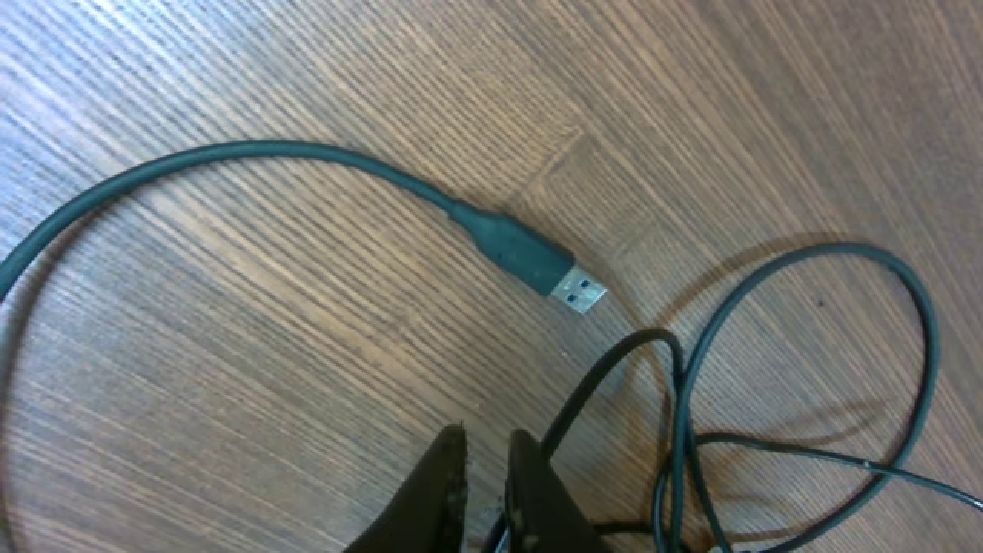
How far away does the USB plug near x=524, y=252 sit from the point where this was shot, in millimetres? 141
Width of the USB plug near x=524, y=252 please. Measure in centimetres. 1.3
